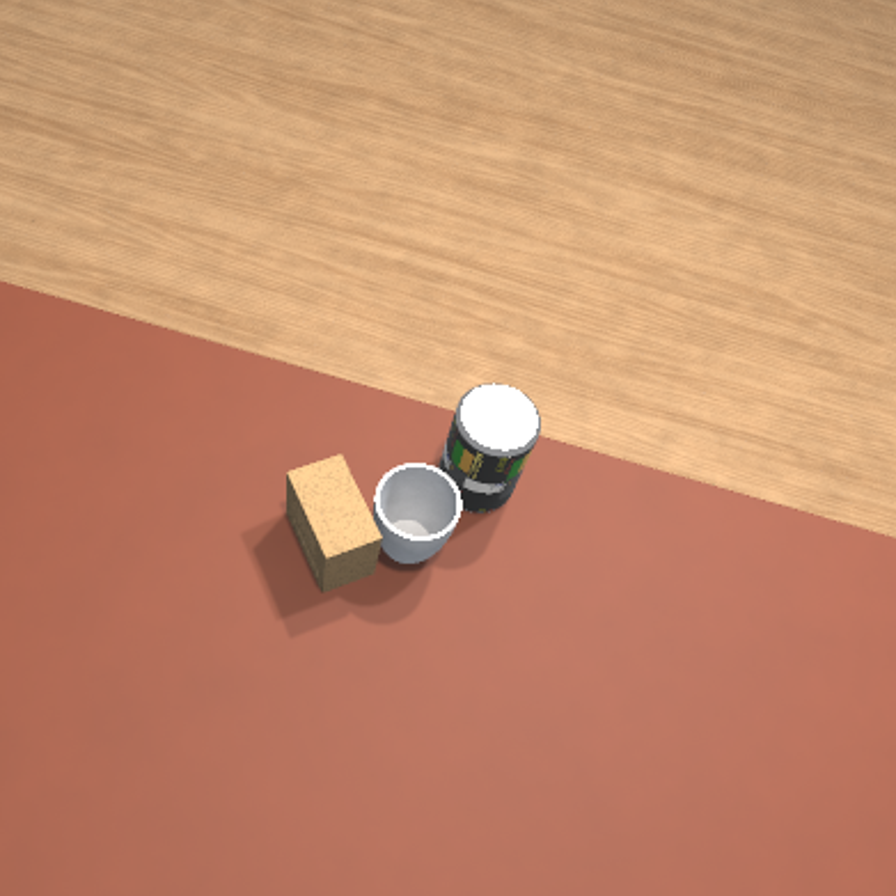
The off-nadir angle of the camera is 33°.
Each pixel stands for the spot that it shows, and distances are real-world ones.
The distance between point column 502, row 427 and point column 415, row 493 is 10.2 cm.
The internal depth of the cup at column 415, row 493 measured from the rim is 7.4 cm.
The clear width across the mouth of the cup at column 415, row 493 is 6.6 cm.
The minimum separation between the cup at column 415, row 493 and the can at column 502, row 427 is 2.1 cm.
